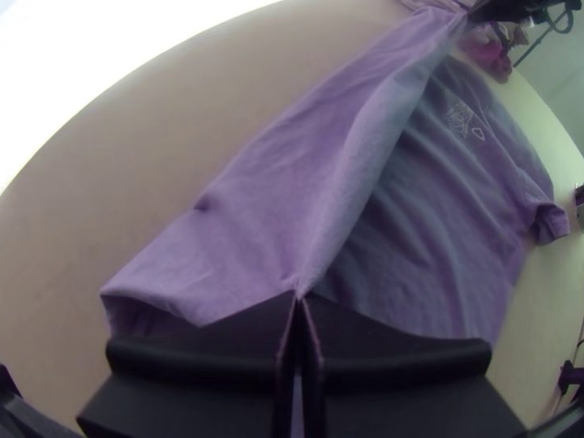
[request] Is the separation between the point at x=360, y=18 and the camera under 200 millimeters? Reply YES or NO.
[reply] NO
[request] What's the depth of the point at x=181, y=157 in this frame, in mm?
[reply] Roughly 233 millimeters from the viewpoint.
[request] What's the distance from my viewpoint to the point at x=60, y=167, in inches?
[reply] It's 8.2 inches away.
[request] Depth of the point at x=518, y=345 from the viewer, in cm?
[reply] Close to 22.8 centimeters.
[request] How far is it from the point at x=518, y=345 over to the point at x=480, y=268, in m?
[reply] roughly 0.124 meters
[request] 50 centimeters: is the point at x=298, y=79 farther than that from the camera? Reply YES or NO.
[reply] NO
